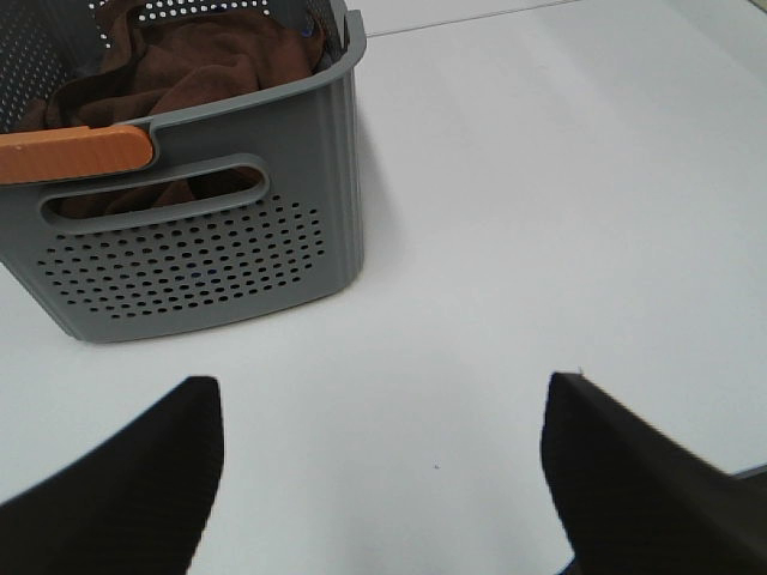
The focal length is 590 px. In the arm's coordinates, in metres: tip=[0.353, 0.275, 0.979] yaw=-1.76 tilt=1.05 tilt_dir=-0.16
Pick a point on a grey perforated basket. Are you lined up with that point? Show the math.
Grey perforated basket: at (272, 246)
Going straight down, the gripper lands: below the image
Error right in the image ~ -0.076 m
Error up in the image ~ 0.201 m
Image right, in the arm's axes = (cos(yaw), sin(yaw)) = (cos(-1.76), sin(-1.76)) = (-0.188, -0.982)
Image up, in the arm's axes = (-sin(yaw), cos(yaw)) = (0.982, -0.188)
Move = error right * image right + error up * image up = -0.076 * (-0.188, -0.982) + 0.201 * (0.982, -0.188) = (0.212, 0.037) m
Target = tip + move = (0.353, 0.275) + (0.212, 0.037) = (0.565, 0.312) m
Distance to move = sqrt(0.212**2 + 0.037**2) = 0.215 m
Lined up (within 0.02 m)? 0.215 >= 0.02, so no
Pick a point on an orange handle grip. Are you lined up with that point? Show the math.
Orange handle grip: at (67, 152)
Going straight down, the gripper lands: below the image
Error right in the image ~ -0.150 m
Error up in the image ~ 0.169 m
Image right, in the arm's axes = (cos(yaw), sin(yaw)) = (cos(-1.76), sin(-1.76)) = (-0.188, -0.982)
Image up, in the arm's axes = (-sin(yaw), cos(yaw)) = (0.982, -0.188)
Move = error right * image right + error up * image up = -0.150 * (-0.188, -0.982) + 0.169 * (0.982, -0.188) = (0.194, 0.116) m
Target = tip + move = (0.353, 0.275) + (0.194, 0.116) = (0.547, 0.391) m
Distance to move = sqrt(0.194**2 + 0.116**2) = 0.226 m
Lined up (within 0.02 m)? 0.226 >= 0.02, so no
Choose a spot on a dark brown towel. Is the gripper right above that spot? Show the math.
Dark brown towel: at (204, 71)
Going straight down, the gripper lands: below the image
Error right in the image ~ -0.129 m
Error up in the image ~ 0.323 m
Image right, in the arm's axes = (cos(yaw), sin(yaw)) = (cos(-1.76), sin(-1.76)) = (-0.188, -0.982)
Image up, in the arm's axes = (-sin(yaw), cos(yaw)) = (0.982, -0.188)
Move = error right * image right + error up * image up = -0.129 * (-0.188, -0.982) + 0.323 * (0.982, -0.188) = (0.341, 0.066) m
Target = tip + move = (0.353, 0.275) + (0.341, 0.066) = (0.694, 0.341) m
Distance to move = sqrt(0.341**2 + 0.066**2) = 0.347 m
Lined up (within 0.02 m)? 0.347 >= 0.02, so no
